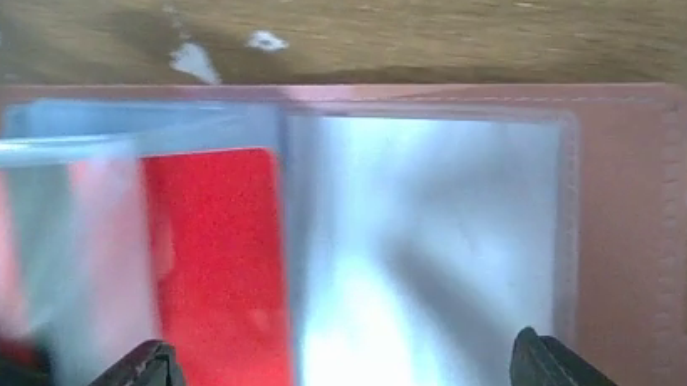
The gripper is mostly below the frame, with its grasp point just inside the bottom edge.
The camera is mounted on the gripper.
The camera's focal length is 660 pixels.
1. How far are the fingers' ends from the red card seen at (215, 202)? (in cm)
Around 4 cm.
